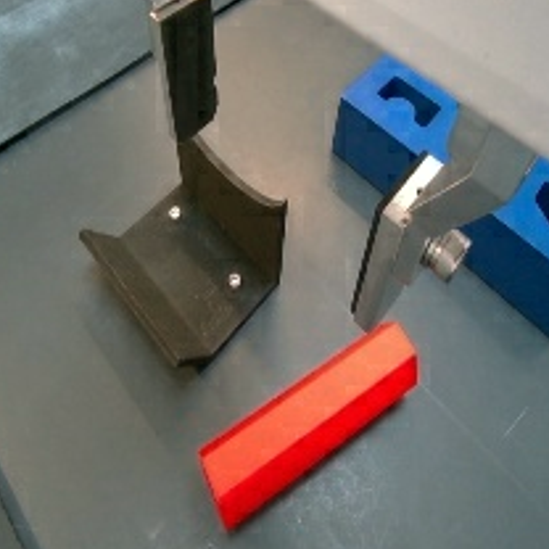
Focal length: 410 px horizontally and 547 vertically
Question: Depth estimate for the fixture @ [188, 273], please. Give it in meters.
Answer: 0.334 m.

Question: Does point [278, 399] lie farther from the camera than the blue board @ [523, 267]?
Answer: No.

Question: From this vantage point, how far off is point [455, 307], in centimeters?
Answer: 34.4 cm.

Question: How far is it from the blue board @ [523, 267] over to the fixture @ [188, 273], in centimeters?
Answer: 26.2 cm.

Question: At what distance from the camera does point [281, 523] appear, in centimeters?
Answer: 26.2 cm.

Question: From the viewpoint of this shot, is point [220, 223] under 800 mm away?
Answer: Yes.

